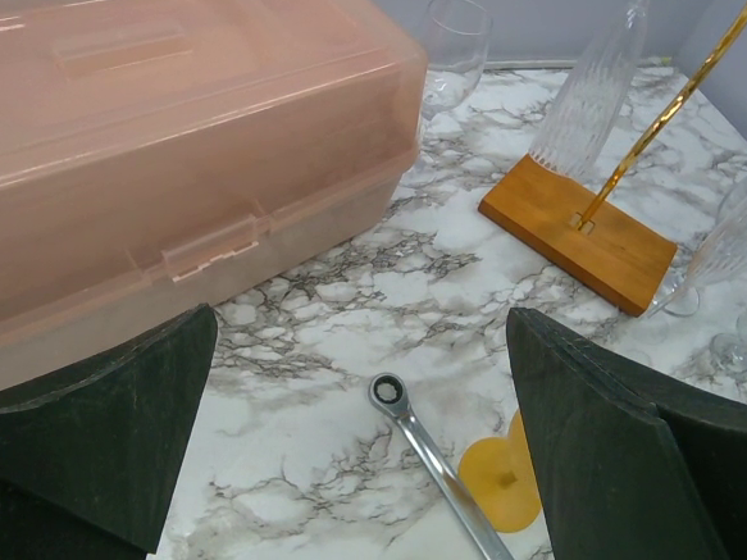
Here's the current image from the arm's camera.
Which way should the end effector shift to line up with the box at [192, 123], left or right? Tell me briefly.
Left, that's it.

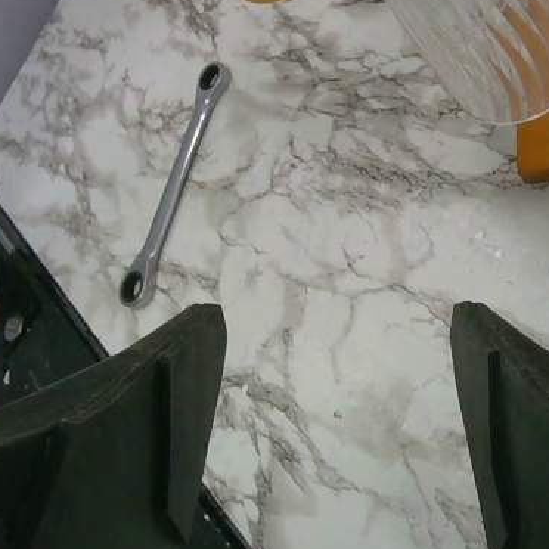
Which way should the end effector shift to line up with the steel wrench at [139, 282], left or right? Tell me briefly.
Left, that's it.

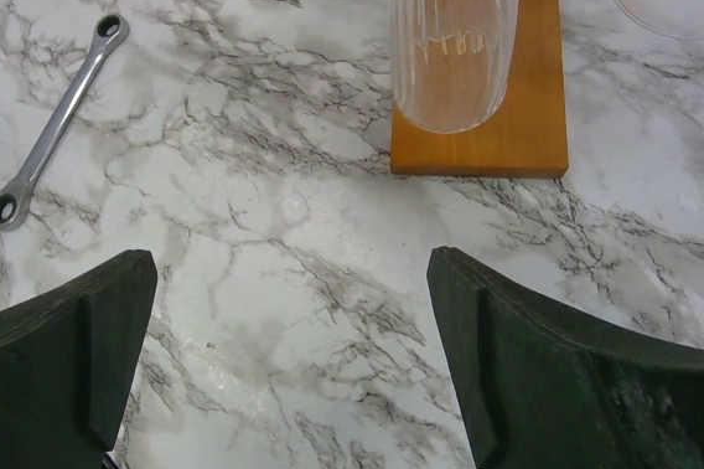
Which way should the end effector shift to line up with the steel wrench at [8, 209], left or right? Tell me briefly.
Left, that's it.

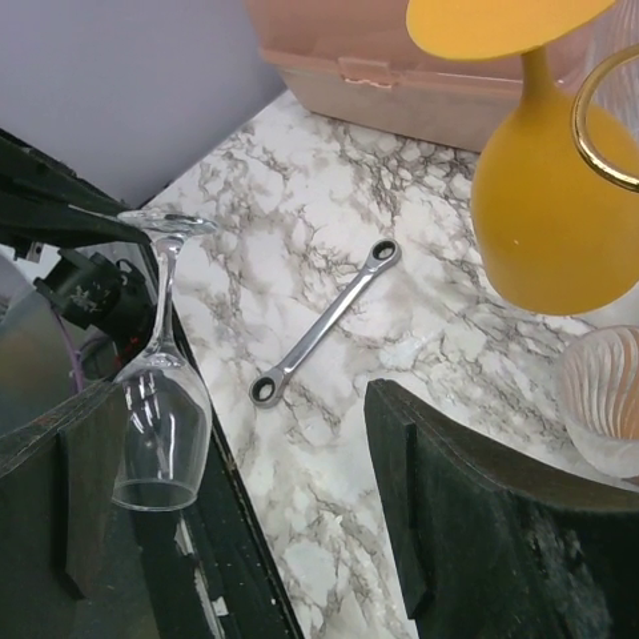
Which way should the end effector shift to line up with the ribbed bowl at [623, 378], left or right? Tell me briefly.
Right, that's it.

